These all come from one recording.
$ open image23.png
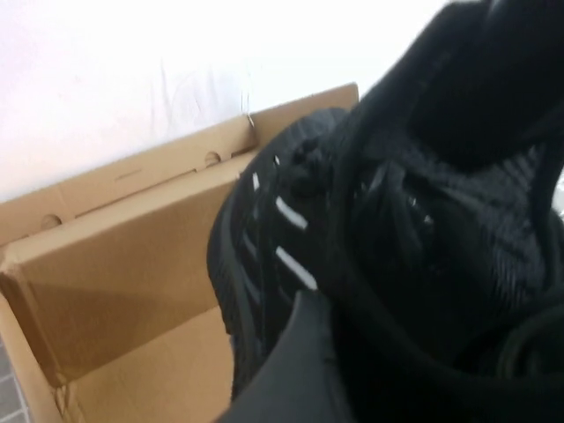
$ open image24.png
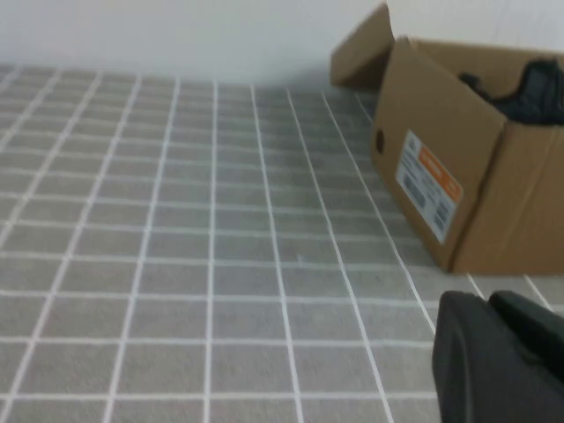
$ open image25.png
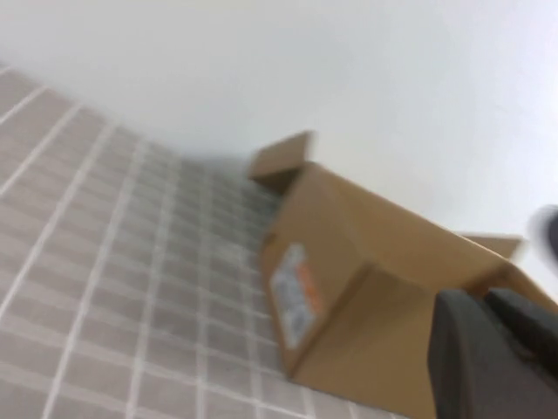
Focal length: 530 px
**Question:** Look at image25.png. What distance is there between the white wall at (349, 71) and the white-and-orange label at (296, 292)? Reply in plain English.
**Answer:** The direct distance between the white wall at (349, 71) and the white-and-orange label at (296, 292) works out to 38.1 centimetres.

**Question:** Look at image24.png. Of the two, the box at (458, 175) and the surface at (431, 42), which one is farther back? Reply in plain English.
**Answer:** For the box at (458, 175) versus the surface at (431, 42), the deeper object is the surface at (431, 42).

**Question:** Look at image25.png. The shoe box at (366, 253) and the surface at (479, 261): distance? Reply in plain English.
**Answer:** A straight line from the shoe box at (366, 253) to the surface at (479, 261) would be 30.8 centimetres long.

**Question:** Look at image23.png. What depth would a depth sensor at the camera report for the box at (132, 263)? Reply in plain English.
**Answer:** The depth of the box at (132, 263) is 40.1 centimetres.

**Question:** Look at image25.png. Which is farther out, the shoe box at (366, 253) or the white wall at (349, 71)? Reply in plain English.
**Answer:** Depth comparison of the shoe box at (366, 253) and the white wall at (349, 71): the farther is the white wall.

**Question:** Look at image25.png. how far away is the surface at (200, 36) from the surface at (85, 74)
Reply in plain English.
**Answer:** The estimated distance from the surface at (200, 36) to the surface at (85, 74) is 16.0 centimetres.

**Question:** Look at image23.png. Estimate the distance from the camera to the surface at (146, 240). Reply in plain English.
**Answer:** The surface at (146, 240) appears at a camera distance of 39.8 centimetres.

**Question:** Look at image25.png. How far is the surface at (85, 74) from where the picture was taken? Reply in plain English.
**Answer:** In camera coordinates, the surface at (85, 74) has a depth of 70.6 centimetres.

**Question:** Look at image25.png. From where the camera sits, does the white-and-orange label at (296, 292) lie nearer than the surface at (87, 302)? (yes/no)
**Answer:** no

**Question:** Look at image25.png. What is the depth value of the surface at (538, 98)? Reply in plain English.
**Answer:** In camera coordinates, the surface at (538, 98) has a depth of 78.1 centimetres.

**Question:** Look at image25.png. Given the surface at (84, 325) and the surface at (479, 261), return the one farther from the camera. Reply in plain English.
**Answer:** Between the surface at (84, 325) and the surface at (479, 261), the one lying at greater depth is the surface at (479, 261).

